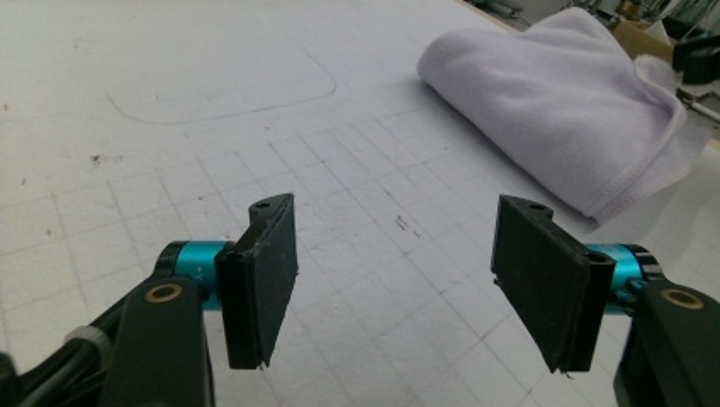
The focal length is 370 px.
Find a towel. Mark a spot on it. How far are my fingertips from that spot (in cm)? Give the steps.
Where the fingertips would meet: pixel (394, 223), depth ≈ 11.2 cm
Towel: pixel (561, 111), depth ≈ 22.9 cm
Forward = object depth - fingertip depth = 22.9 - 11.2 = 11.7 cm
Right of the fingertips ≈ 11.6 cm
Down from the fingertips ≈ -6.4 cm
Straight-line distance = √(forward² + right² + down²) = √(11.7² + 11.6² + (-6.4)²) = 17.7 cm
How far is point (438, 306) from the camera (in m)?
0.154
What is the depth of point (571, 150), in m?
0.221
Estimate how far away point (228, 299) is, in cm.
7.0
